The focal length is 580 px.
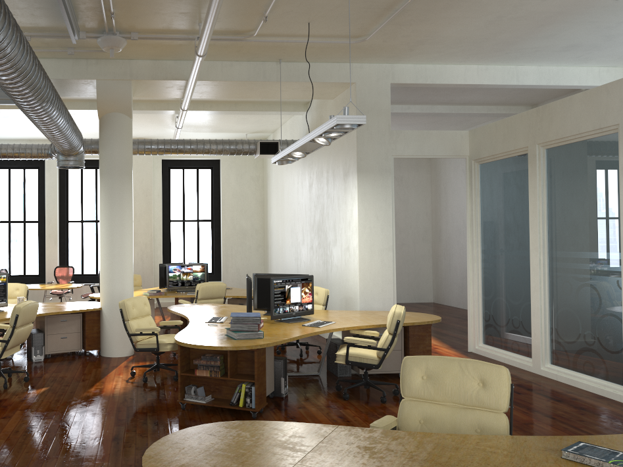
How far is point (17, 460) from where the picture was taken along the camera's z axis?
429 centimetres

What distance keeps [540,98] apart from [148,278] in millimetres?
9591

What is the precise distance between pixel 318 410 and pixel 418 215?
11.5 meters

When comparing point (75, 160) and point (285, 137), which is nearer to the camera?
point (75, 160)

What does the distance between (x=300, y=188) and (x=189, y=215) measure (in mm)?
11656

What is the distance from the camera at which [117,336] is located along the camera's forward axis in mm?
8414

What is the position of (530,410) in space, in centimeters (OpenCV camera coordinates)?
(215, 179, 648)

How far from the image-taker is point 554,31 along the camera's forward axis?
8430 millimetres

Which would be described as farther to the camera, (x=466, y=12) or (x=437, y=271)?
(x=437, y=271)

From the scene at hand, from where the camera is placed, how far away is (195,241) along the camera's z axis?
23.1m

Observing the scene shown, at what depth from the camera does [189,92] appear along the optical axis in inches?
342

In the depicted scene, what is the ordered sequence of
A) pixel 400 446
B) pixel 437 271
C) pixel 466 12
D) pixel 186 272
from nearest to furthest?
pixel 400 446 < pixel 466 12 < pixel 186 272 < pixel 437 271

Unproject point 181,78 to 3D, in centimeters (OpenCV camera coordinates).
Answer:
(-191, -231, 846)

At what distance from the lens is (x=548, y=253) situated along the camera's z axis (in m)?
8.15

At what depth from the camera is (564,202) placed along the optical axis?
786 centimetres

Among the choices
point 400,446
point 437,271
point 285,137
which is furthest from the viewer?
point 437,271

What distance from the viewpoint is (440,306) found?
16.0m

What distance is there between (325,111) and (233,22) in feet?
12.1

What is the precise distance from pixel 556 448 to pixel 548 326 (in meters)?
5.38

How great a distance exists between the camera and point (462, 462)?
9.24 feet

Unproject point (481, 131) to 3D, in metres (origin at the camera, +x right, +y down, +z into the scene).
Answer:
(2.46, -1.52, 9.39)

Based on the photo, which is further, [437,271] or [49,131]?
[437,271]

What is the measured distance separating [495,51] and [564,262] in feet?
10.7
